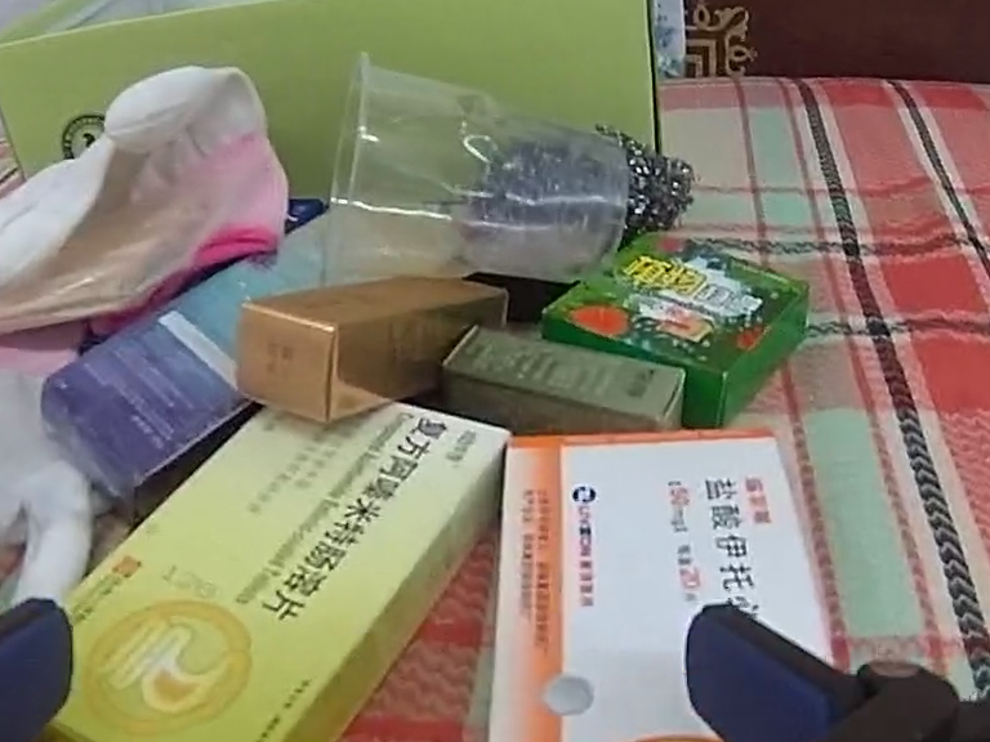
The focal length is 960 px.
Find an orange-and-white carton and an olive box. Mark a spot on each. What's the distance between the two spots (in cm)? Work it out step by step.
Orange-and-white carton: at (645, 612), depth: about 18.0 cm
Olive box: at (561, 380), depth: about 24.1 cm
Gap in the image plane: about 4.6 cm
Depth gap = 24.1 - 18.0 = 6.1 cm
Distance = sqrt(gap in the image plane^2 + depth gap^2) = sqrt(4.6^2 + 6.1^2) = 7.6 cm
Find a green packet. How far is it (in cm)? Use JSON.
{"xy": [683, 309], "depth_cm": 26.6}
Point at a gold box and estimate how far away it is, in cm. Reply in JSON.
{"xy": [361, 342], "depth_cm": 22.9}
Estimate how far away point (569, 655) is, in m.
0.17
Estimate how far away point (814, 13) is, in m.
0.44
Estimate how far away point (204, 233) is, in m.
0.30
